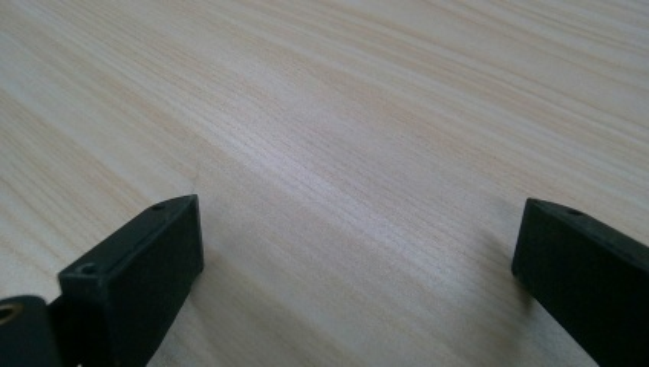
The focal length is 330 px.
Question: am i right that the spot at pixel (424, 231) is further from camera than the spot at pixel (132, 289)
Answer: Yep.

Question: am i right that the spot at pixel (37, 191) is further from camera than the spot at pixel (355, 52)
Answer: Nope.

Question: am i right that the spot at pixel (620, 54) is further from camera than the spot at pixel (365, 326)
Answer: Yep.

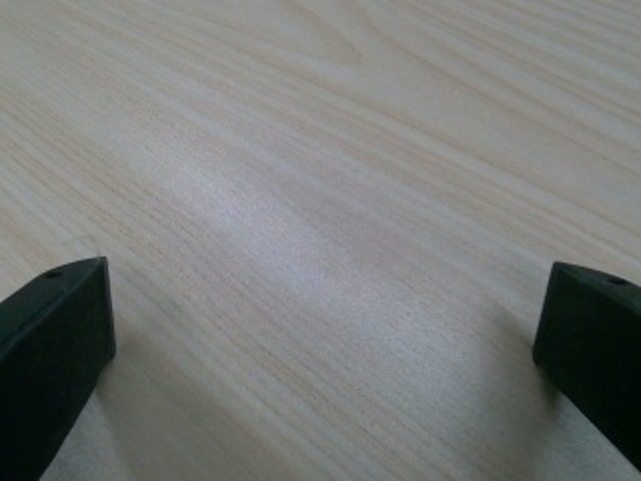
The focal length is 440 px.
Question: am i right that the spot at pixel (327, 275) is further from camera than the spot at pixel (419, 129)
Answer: Nope.

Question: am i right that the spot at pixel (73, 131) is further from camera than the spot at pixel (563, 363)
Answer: Yep.

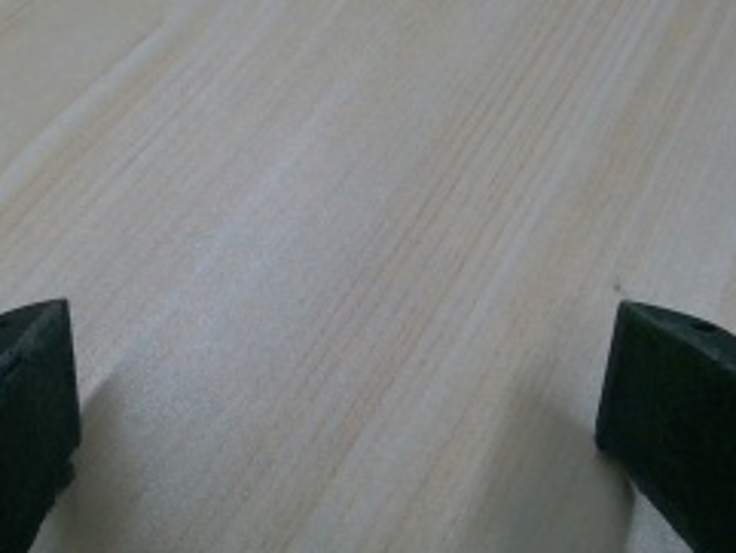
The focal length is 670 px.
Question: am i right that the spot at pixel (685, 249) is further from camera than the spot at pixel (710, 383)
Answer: Yep.

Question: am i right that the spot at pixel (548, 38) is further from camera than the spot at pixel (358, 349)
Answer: Yep.

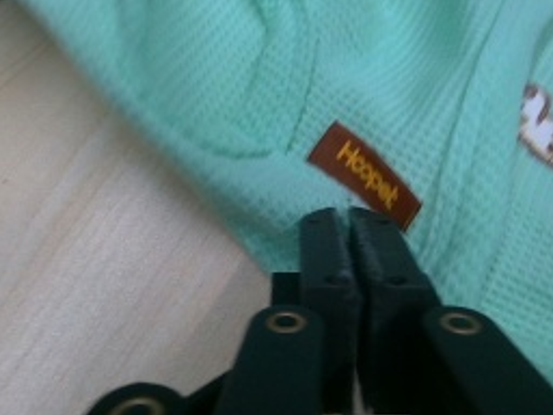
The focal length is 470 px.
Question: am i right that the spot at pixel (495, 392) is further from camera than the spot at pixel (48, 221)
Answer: Nope.

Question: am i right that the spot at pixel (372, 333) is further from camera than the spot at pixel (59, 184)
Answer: Nope.

